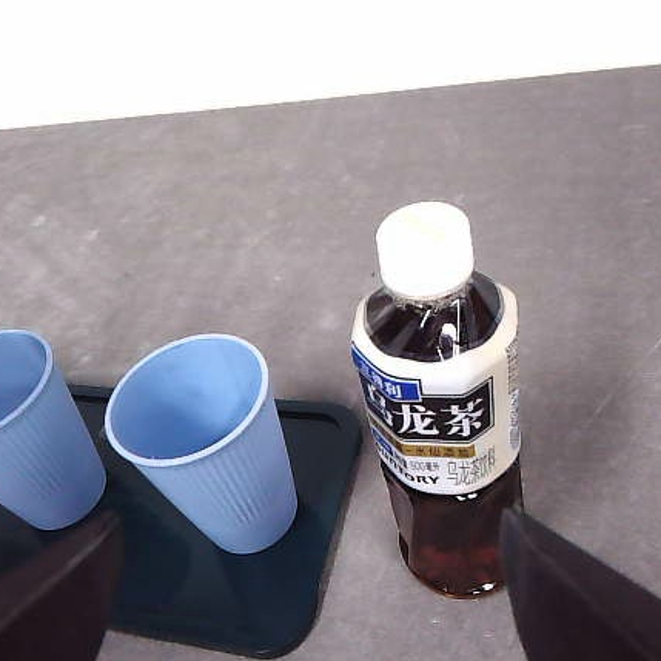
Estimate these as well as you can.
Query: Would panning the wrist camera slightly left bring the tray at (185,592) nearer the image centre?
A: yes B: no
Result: A
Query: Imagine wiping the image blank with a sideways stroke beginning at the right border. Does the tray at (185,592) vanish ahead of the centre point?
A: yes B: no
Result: B
